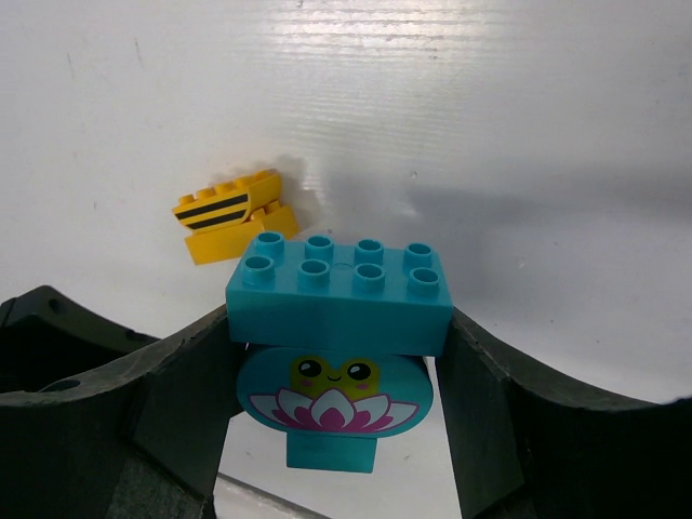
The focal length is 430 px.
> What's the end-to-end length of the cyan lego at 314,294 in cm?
6.4 centimetres
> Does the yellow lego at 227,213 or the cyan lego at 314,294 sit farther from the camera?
The yellow lego
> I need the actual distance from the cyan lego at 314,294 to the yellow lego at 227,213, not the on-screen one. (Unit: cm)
14.2 centimetres
